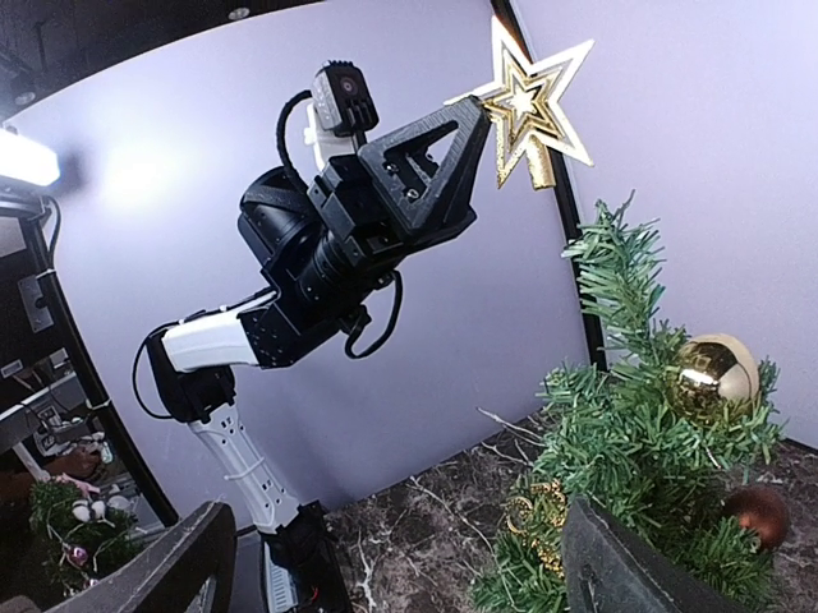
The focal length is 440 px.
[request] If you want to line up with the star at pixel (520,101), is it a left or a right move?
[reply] right
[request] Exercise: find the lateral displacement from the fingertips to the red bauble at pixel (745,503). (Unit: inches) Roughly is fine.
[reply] 8 right
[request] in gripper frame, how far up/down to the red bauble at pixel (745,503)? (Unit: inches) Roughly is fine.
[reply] 4 down
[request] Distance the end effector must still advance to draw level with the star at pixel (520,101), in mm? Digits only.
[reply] 158
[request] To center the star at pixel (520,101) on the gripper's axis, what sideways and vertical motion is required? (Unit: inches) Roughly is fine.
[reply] 2 right / 4 up
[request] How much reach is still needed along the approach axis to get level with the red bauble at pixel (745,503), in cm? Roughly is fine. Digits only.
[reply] 5
